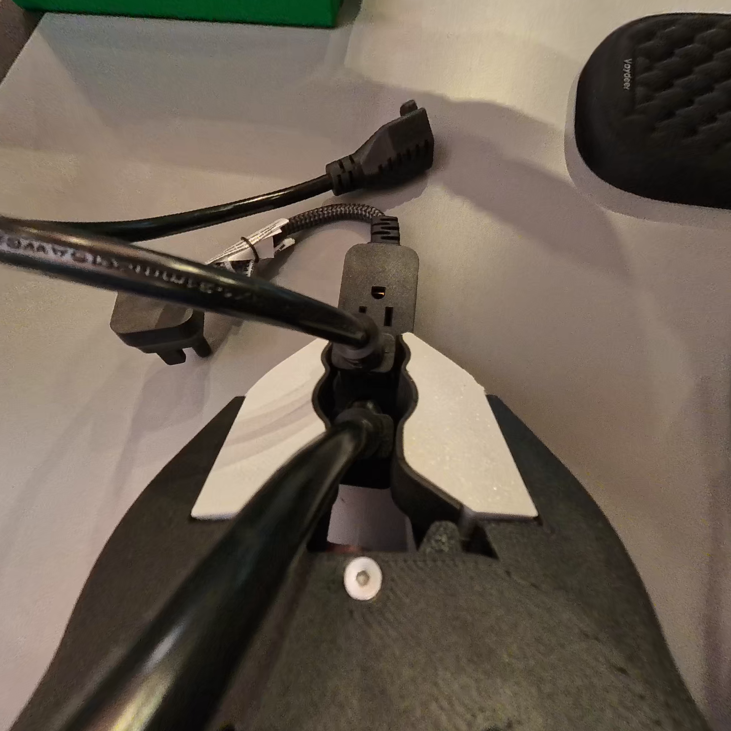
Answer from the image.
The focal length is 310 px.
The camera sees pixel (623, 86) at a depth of 17.9 cm.
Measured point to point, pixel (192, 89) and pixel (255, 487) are 29.5 cm apart.
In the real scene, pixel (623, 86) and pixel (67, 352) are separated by 36.0 cm, point to point.
